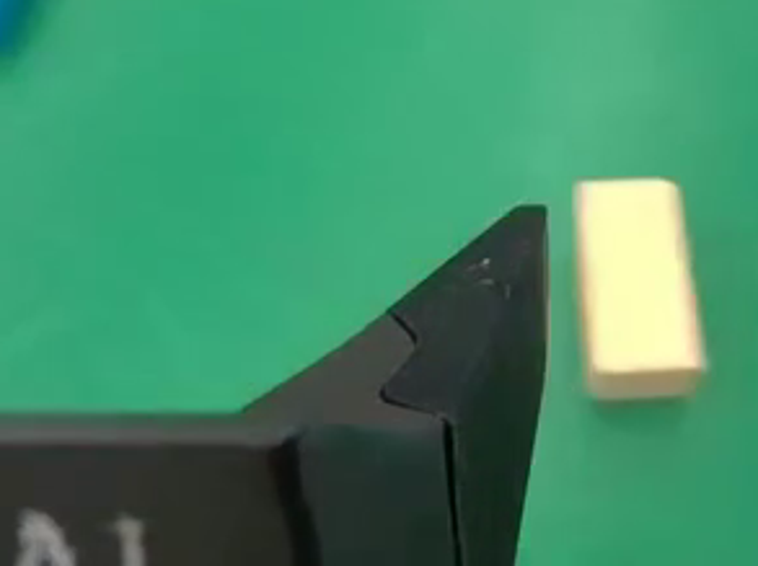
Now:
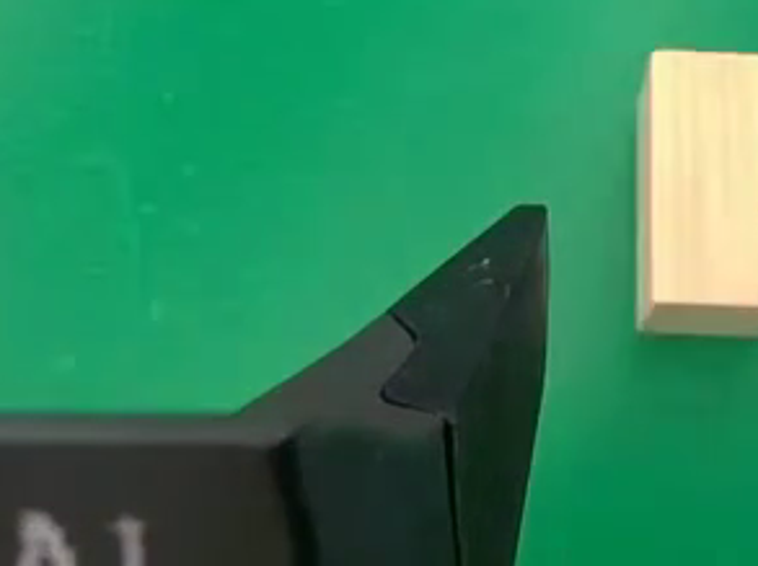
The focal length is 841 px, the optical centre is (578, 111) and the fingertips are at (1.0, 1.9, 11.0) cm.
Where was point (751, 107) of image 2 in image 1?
[662, 218]
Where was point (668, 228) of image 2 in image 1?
[606, 314]
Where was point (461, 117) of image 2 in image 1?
[434, 245]
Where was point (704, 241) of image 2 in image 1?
[636, 320]
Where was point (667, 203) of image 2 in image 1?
[604, 295]
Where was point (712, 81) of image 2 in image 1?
[628, 200]
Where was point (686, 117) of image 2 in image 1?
[611, 227]
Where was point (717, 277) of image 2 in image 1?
[651, 348]
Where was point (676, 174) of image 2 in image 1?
[607, 269]
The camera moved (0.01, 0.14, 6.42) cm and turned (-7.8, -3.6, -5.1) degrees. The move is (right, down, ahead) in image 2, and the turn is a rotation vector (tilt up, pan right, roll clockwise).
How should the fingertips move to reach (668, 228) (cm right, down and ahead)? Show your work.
In image 1: (606, 314)
Lens distortion: small
Corrected for the turn = (606, 314) rotated by (7.8, 3.6, 5.1) degrees = (645, 201)
Shift in y = 201 - 228 = -27 px
Pixels from centre = 201 - 111 = 90 px
Depth = (focal length × move down - pixels from centre × move ahead) / shift = (841 × 0.14 - 90 × 6.42) / (-27) = (117.74 - 577.8) / (-27) = -460.06 / (-27) = 17.0 cm
Right of the camera = (x - centre x) × depth / focal length = (668 - 578) × 17.0 / 841 = 1.8 cm
Down from the camera = (y - centre y) × depth / focal length = (228 - 111) × 17.0 / 841 = 2.4 cm
Offset = (right, down, depth) - fingertips = (1.8, 2.4, 17.0) - (1.0, 1.9, 11.0) = (0.8, 0.5, 6.0) cm
Is that point where the fingertips would close? no
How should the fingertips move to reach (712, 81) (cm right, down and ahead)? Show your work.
In image 1: (628, 200)
Lens distortion: small
Corrected for the turn = (628, 200) rotated by (7.8, 3.6, 5.1) degrees = (678, 92)
Shift in x = 678 - 712 = -34 px
Pixels from centre = 678 - 578 = 100 px
Depth = (focal length × move right - pixels from centre × move ahead) / shift = (841 × 0.01 - 100 × 6.42) / (-34) = (8.41 - 642) / (-34) = -633.59 / (-34) = 18.6 cm
Right of the camera = (x - centre x) × depth / focal length = (712 - 578) × 18.6 / 841 = 3.0 cm
Down from the camera = (y - centre y) × depth / focal length = (81 - 111) × 18.6 / 841 = -0.7 cm
Offset = (right, down, depth) - fingertips = (3.0, -0.7, 18.6) - (1.0, 1.9, 11.0) = (2.0, -2.6, 7.6) cm
Is that point where the fingertips would close? no
